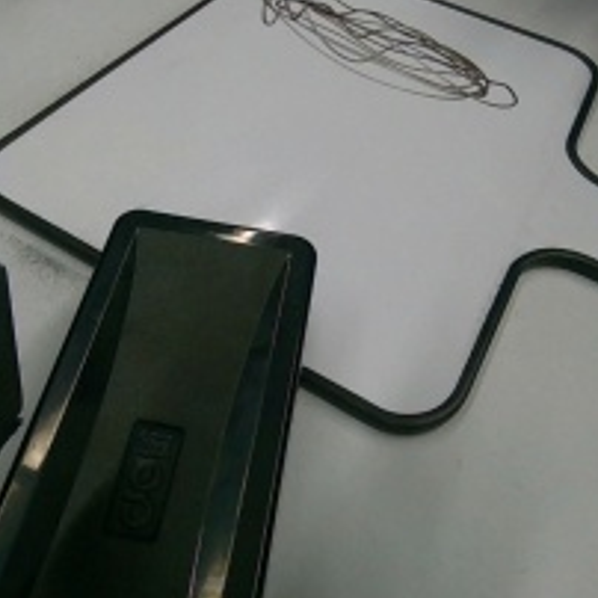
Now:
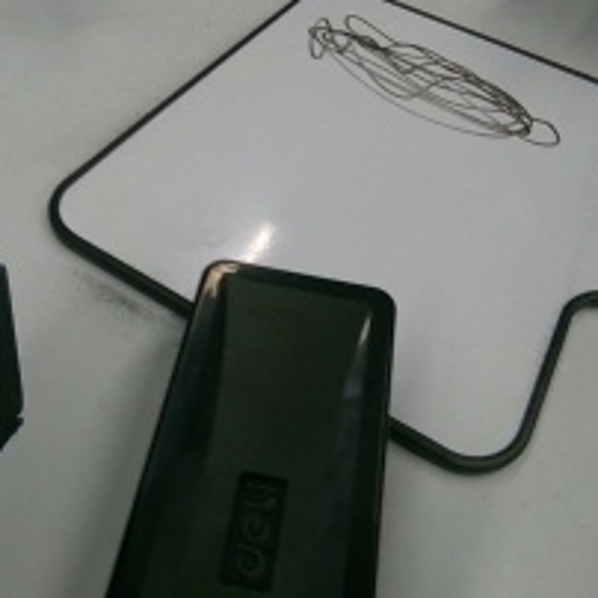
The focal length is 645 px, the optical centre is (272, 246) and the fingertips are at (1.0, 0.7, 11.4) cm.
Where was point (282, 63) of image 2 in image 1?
[233, 30]
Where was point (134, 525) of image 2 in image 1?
[14, 476]
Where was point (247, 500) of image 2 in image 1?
[139, 448]
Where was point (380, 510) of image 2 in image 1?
[283, 459]
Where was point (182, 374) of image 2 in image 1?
[81, 323]
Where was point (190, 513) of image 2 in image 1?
[77, 462]
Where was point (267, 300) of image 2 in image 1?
[181, 250]
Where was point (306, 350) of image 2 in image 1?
[216, 298]
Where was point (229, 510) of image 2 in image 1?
[118, 458]
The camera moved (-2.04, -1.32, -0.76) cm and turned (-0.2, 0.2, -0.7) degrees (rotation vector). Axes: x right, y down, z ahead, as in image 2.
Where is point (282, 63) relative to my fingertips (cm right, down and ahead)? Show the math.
Match in image 1: (233, 30)
Lens distortion: small
Corrected for the turn = (233, 30) rotated by (0.2, -0.2, 0.7) degrees = (233, 27)
Disparity in x = 233 - 282 = -49 px
Pixels from centre = 233 - 272 = -39 px
Depth = (focal length * move right - pixels from centre * move ahead) / disparity = (645 * (-2.04) - (-39) * (-0.76)) / (-49) = (-1315.8 - 29.64) / (-49) = -1345.44 / (-49) = 27.5 cm
Right of the camera = (x - centre x) * depth / focal length = (282 - 272) * 27.5 / 645 = 0.4 cm
Down from the camera = (y - centre y) * depth / focal length = (63 - 246) * 27.5 / 645 = -7.8 cm
Offset = (right, down, depth) - fingertips = (0.4, -7.8, 27.5) - (1.0, 0.7, 11.4) = (-0.6, -8.5, 16.1) cm
Between the fingers? no
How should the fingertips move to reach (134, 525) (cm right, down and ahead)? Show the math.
Match in image 1: (14, 476)
Lens distortion: small
Corrected for the turn = (14, 476) rotated by (0.2, -0.2, 0.7) degrees = (9, 471)
Disparity in x = 9 - 134 = -125 px
Pixels from centre = 9 - 272 = -263 px
Depth = (focal length * move right - pixels from centre * move ahead) / disparity = (645 * (-2.04) - (-263) * (-0.76)) / (-125) = (-1315.8 - 199.88) / (-125) = -1515.68 / (-125) = 12.1 cm
Right of the camera = (x - centre x) * depth / focal length = (134 - 272) * 12.1 / 645 = -2.6 cm
Down from the camera = (y - centre y) * depth / focal length = (525 - 246) * 12.1 / 645 = 5.2 cm
Offset = (right, down, depth) - fingertips = (-2.6, 5.2, 12.1) - (1.0, 0.7, 11.4) = (-3.6, 4.5, 0.7) cm
Between the fingers? no
